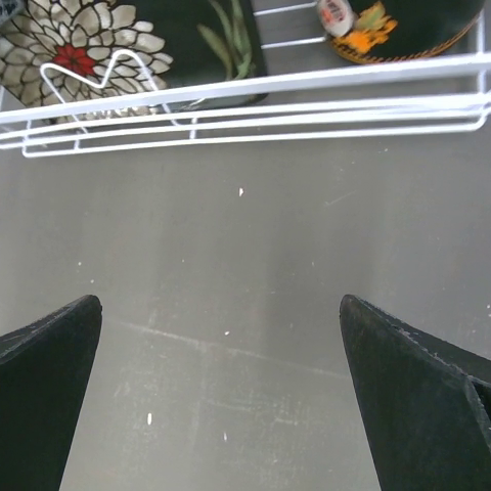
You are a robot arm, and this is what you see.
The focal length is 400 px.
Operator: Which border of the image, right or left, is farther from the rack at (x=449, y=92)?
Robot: left
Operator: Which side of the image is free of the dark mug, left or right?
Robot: left
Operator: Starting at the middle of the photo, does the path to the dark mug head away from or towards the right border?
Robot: towards
